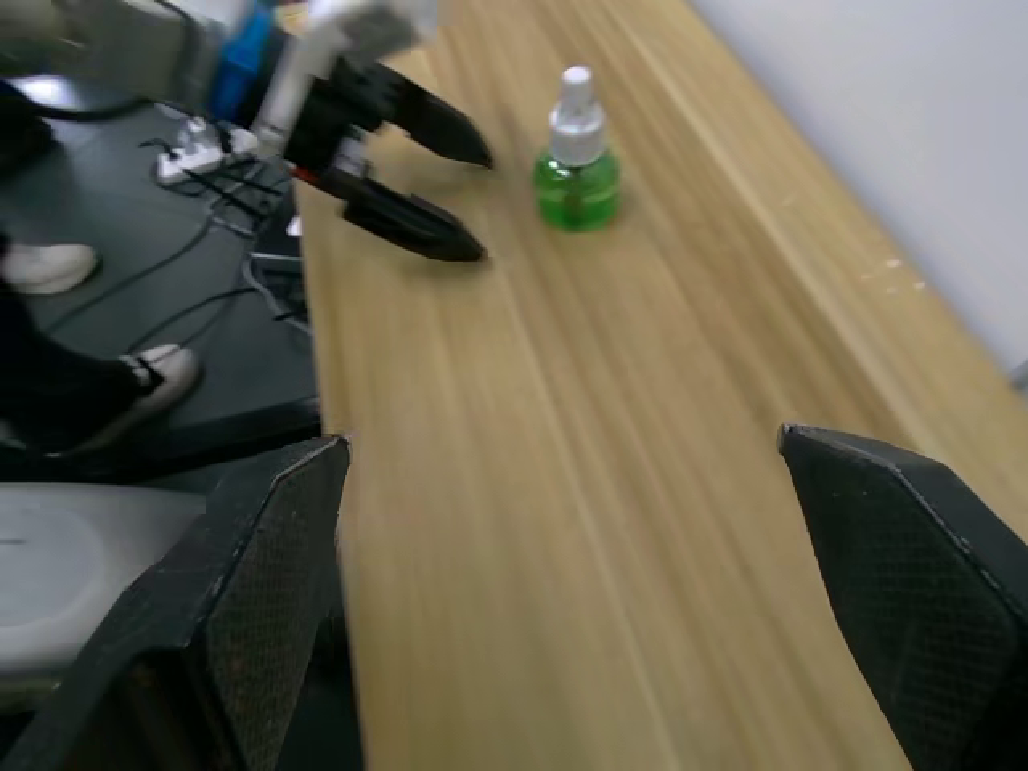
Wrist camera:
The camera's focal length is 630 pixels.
The white cap near <575, 119>: how wide?
=> It's about 28 mm across.
